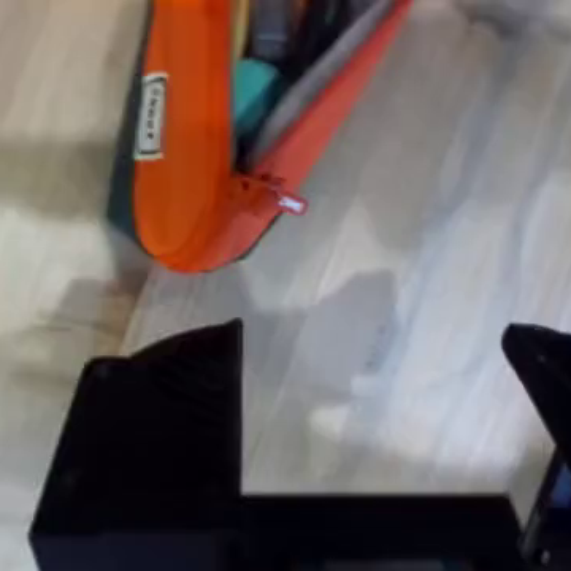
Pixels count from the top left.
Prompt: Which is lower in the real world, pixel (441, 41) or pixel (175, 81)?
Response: Pixel (441, 41)

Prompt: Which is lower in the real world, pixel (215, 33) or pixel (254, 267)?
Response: Pixel (254, 267)

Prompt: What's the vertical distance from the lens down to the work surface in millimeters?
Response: Approximately 302 millimetres

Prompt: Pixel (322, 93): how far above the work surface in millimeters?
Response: Approximately 95 millimetres

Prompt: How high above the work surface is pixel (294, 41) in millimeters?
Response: Approximately 40 millimetres

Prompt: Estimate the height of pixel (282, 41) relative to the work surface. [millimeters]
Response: Approximately 40 millimetres

